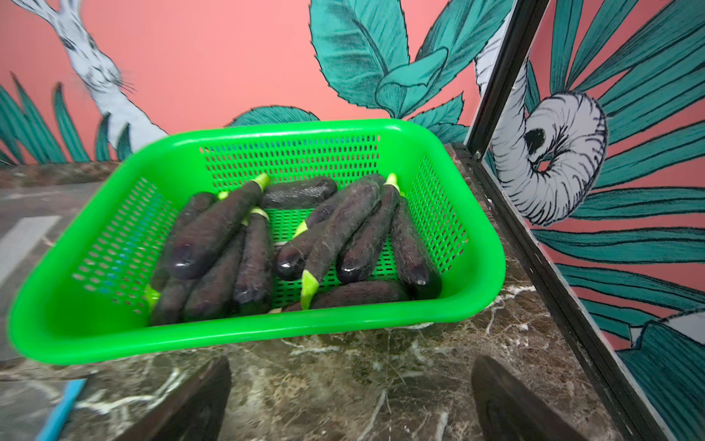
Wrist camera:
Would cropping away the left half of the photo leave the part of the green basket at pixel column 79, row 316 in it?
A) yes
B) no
B
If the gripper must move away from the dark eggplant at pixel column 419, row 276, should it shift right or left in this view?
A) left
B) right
A
